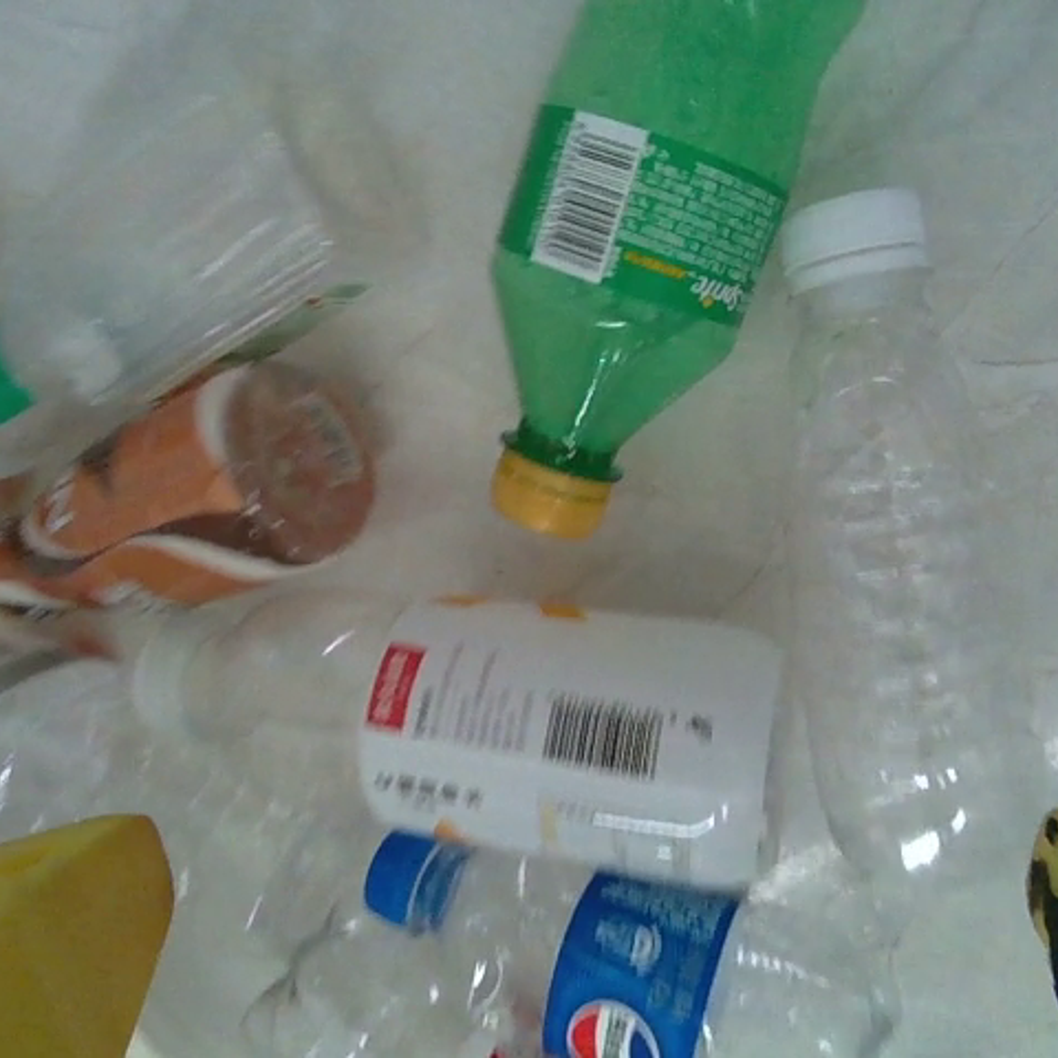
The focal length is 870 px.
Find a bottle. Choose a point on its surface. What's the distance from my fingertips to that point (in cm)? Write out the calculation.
Where the fingertips would meet: at (596, 858), depth ≈ 9.3 cm
Bottle: at (653, 181), depth ≈ 17.5 cm
Ahead = object depth - fingertip depth = 17.5 - 9.3 = 8.2 cm
Right of the fingertips ≈ 1.3 cm
Down from the fingertips ≈ -10.6 cm
Total distance = √(ahead² + right² + down²) = √(8.2² + 1.3² + (-10.6)²) = 13.5 cm
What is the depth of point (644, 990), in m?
0.225
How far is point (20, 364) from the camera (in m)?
0.245
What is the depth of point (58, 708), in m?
0.292
